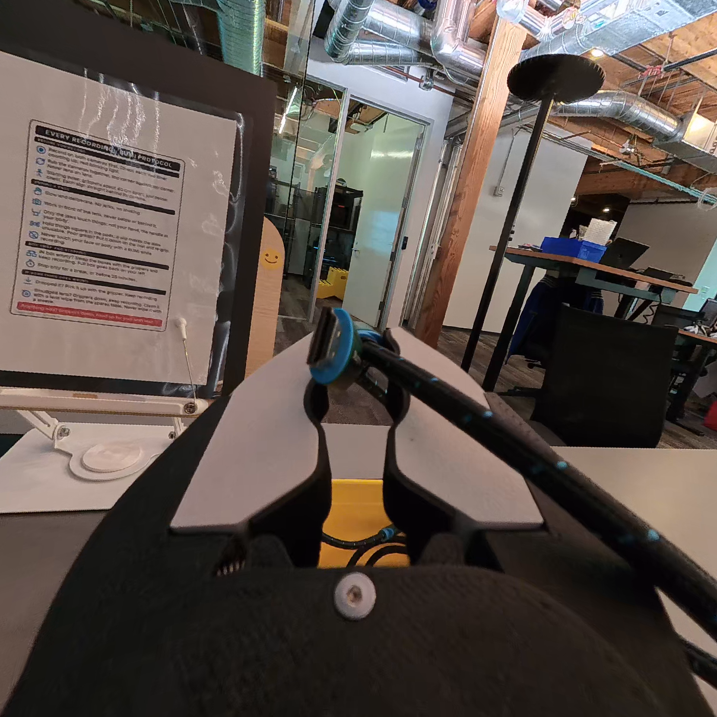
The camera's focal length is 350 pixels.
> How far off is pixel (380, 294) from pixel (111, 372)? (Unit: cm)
423.6 cm
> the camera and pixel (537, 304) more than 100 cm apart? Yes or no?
Yes
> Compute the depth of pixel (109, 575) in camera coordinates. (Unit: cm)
5.7 cm
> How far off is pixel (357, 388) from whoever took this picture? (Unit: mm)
2639 mm
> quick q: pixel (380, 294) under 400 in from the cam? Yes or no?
Yes
